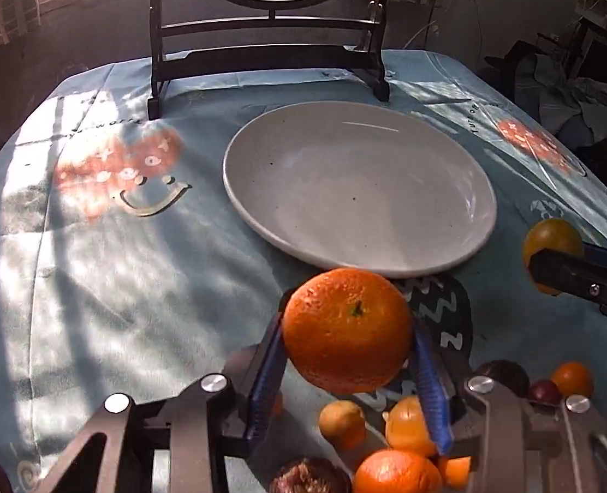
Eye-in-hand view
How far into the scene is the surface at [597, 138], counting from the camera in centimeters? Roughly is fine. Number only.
70
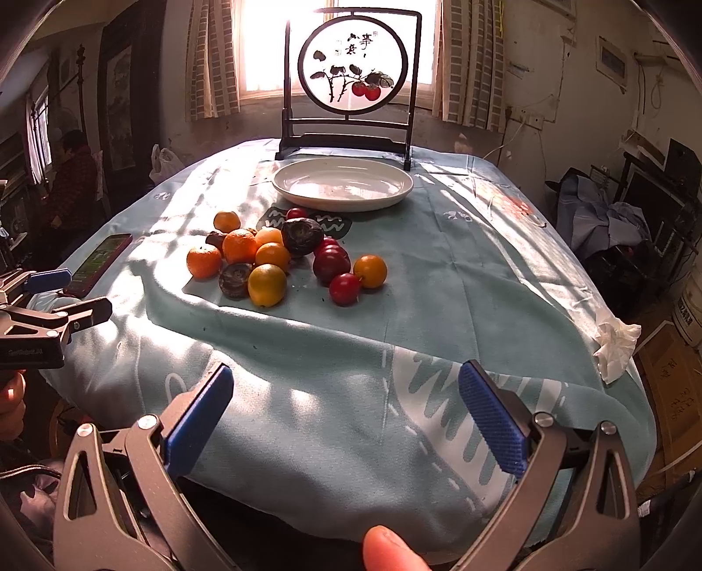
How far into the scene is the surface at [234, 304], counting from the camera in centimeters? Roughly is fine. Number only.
26
